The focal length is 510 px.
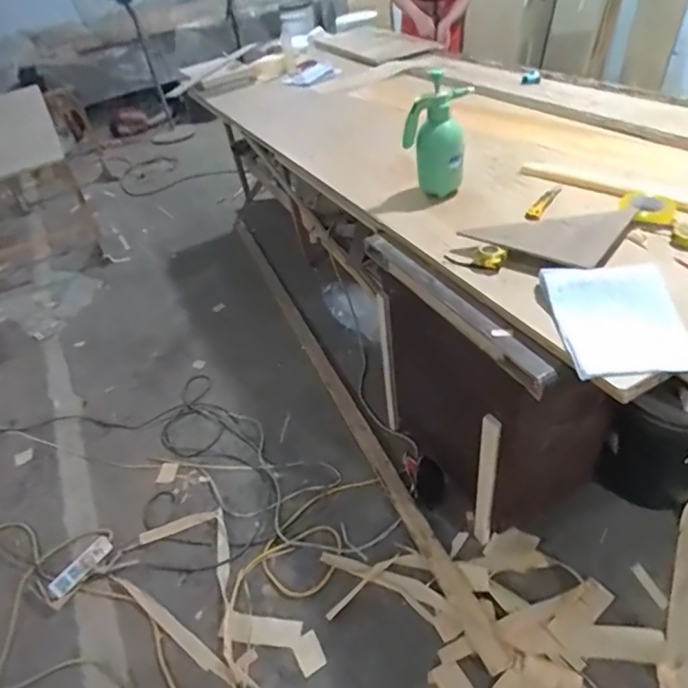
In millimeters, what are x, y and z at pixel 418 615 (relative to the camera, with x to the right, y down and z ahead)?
(205, 749, 1414)

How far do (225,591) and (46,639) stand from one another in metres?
0.592

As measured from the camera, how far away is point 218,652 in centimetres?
143.0

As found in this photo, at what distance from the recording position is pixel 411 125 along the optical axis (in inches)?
56.16

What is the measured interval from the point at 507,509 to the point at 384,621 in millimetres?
475

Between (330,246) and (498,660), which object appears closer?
(498,660)

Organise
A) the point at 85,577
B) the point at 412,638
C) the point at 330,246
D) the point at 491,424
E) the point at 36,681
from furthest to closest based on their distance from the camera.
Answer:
the point at 330,246, the point at 85,577, the point at 36,681, the point at 412,638, the point at 491,424

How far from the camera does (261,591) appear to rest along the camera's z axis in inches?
60.65

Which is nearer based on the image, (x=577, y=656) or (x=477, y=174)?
(x=577, y=656)

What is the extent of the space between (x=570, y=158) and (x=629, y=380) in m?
1.048

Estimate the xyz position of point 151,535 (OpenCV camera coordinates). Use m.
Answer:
(-0.674, 0.669, 1.791)

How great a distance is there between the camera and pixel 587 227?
1310 mm

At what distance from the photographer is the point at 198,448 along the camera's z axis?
2114 millimetres

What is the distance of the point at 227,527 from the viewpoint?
1.761m

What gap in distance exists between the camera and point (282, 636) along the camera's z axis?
56.70 inches

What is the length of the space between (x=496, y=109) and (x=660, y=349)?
104.4 cm

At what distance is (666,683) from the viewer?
120.0 cm

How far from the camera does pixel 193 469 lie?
1.995 m

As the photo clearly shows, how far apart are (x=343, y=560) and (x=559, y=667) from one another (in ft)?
2.057

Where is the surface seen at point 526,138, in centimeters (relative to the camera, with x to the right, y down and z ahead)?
(60.4, -68.1, 169.6)

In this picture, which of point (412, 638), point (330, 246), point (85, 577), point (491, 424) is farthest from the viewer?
point (330, 246)

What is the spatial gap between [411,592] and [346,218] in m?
1.526

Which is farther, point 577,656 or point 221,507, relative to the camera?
point 221,507
